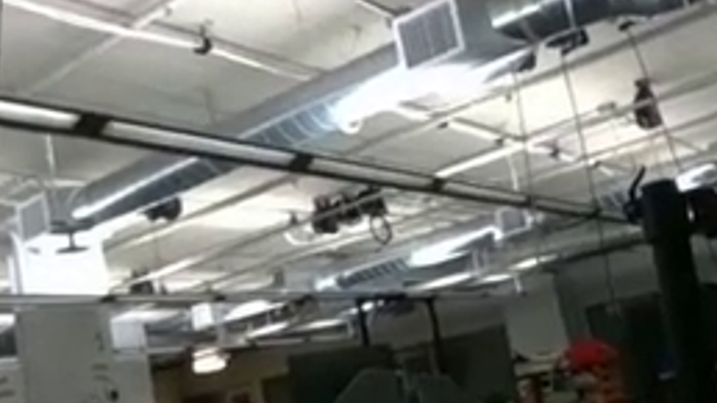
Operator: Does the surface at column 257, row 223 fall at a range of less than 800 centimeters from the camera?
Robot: Yes
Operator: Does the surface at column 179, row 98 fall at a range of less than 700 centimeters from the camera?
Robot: Yes
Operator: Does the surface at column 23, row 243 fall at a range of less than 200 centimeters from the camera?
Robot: No
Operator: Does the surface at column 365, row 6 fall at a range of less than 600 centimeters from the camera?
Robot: Yes
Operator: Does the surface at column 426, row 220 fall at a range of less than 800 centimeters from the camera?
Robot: Yes
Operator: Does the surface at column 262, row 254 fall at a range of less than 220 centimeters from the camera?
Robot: No
